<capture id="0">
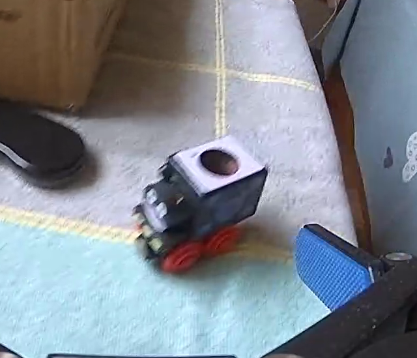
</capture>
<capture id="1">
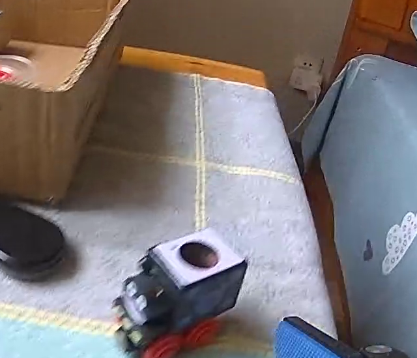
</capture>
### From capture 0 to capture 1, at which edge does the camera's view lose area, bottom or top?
Bottom.

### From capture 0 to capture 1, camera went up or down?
Up.

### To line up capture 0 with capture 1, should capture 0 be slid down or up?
Down.

